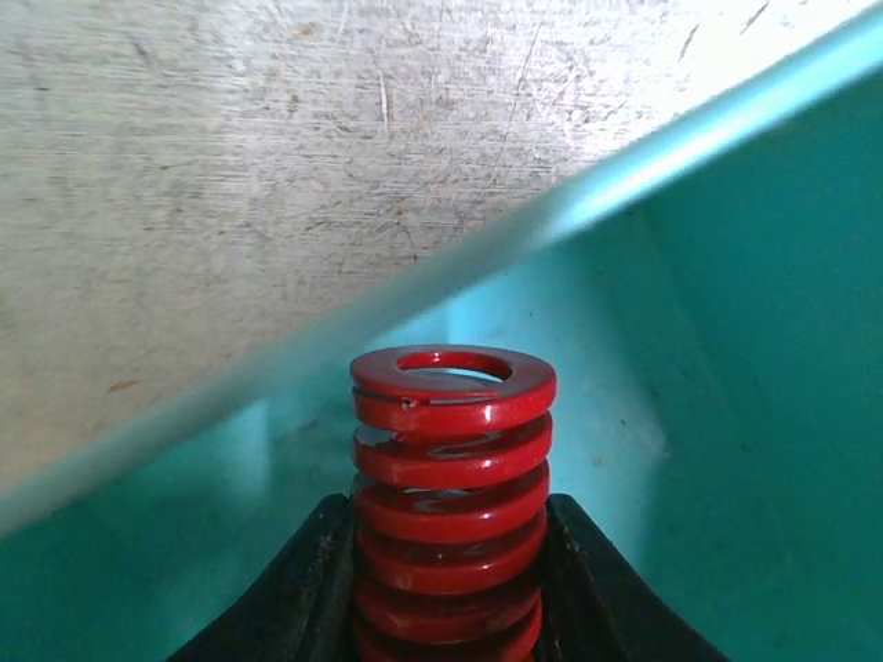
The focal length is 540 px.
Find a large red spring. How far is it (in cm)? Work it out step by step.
Pixel: (451, 444)
Endpoints: (355, 504), (544, 504)
Apparent size = 544 - 355 = 189 px
Physical size ≈ 2.8 cm
Distance from the camera = focal length * physical size / apparent size = 540 * 2.8 / 189 = 8.0 cm
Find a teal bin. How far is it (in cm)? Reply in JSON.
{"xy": [694, 282], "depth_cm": 9.9}
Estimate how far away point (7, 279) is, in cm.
10.6
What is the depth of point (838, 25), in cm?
10.0
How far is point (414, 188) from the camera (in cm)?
10.5
